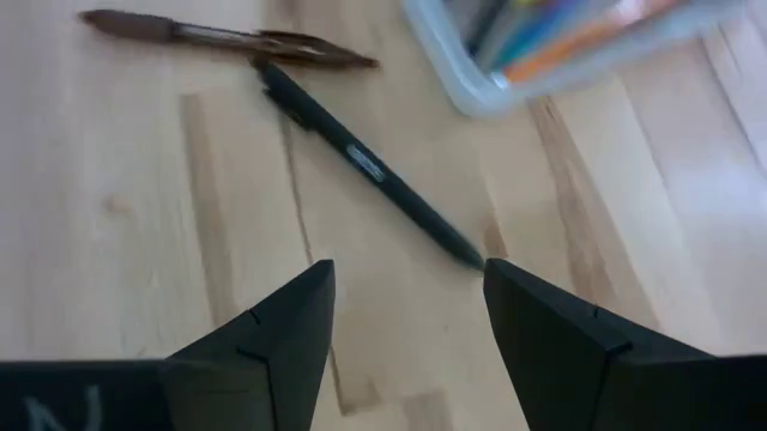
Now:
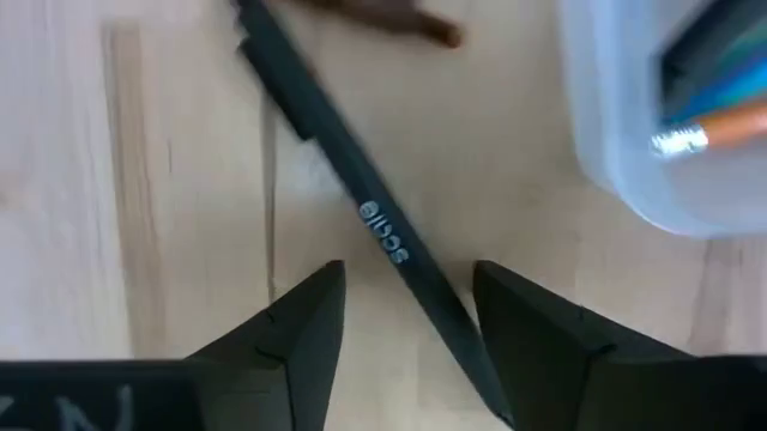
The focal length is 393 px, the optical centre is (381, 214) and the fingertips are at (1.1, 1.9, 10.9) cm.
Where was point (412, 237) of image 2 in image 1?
[384, 166]
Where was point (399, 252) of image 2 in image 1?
[379, 172]
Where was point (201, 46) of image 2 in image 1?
[239, 96]
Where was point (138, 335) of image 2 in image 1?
[214, 298]
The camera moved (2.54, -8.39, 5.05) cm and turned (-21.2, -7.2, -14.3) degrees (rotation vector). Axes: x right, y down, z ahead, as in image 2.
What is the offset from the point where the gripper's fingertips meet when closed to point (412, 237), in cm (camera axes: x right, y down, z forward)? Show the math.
Same point in image 1: (384, 166)
Lens distortion: small
With the camera's turn undone = (384, 166) rotated by (21.2, 7.2, 14.3) degrees = (471, 13)
Shift in y = 13 − 237 = -224 px
Pixels from centre = 13 − 214 = -201 px
Depth = (focal length × move down − pixels from centre × move ahead) / shift = (393 × (-8.39) − (-201) × 5.05) / (-224) = (-3297.27 − (-1015.05)) / (-224) = -2282.22 / (-224) = 10.2 cm
Right of the camera = (x − centre x) × depth / focal length = (412 − 381) × 10.2 / 393 = 0.8 cm
Down from the camera = (y − centre y) × depth / focal length = (237 − 214) × 10.2 / 393 = 0.6 cm
From the fingertips = (right, down, depth) − fingertips = (0.8, 0.6, 10.2) − (1.1, 1.9, 10.9) = (-0.3, -1.3, -0.7) cm
Would the fingertips close on that exact spot? maybe
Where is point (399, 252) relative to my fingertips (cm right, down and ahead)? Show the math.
Same point in image 1: (379, 172)
Lens distortion: small
With the camera's turn undone = (379, 172) rotated by (21.2, 7.2, 14.3) degrees = (463, 19)
Shift in y = 19 − 252 = -233 px
Pixels from centre = 19 − 214 = -195 px
Depth = (focal length × move down − pixels from centre × move ahead) / shift = (393 × (-8.39) − (-195) × 5.05) / (-233) = (-3297.27 − (-984.75)) / (-233) = -2312.52 / (-233) = 9.9 cm
Right of the camera = (x − centre x) × depth / focal length = (399 − 381) × 9.9 / 393 = 0.5 cm
Down from the camera = (y − centre y) × depth / focal length = (252 − 214) × 9.9 / 393 = 1.0 cm
From the fingertips = (right, down, depth) − fingertips = (0.5, 1.0, 9.9) − (1.1, 1.9, 10.9) = (-0.6, -0.9, -1.0) cm
Would the fingertips close on that exact spot? maybe
